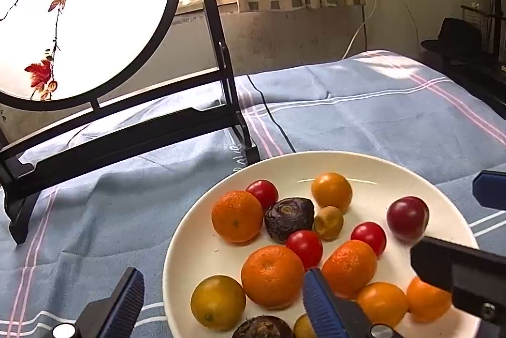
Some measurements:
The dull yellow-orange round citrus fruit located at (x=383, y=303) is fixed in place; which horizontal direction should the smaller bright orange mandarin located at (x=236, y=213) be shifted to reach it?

right

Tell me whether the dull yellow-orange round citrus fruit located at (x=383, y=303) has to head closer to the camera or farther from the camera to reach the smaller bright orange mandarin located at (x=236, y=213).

farther

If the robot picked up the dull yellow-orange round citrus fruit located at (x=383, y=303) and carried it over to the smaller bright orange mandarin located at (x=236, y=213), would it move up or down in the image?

up

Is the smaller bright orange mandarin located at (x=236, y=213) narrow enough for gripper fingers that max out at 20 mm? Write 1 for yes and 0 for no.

0

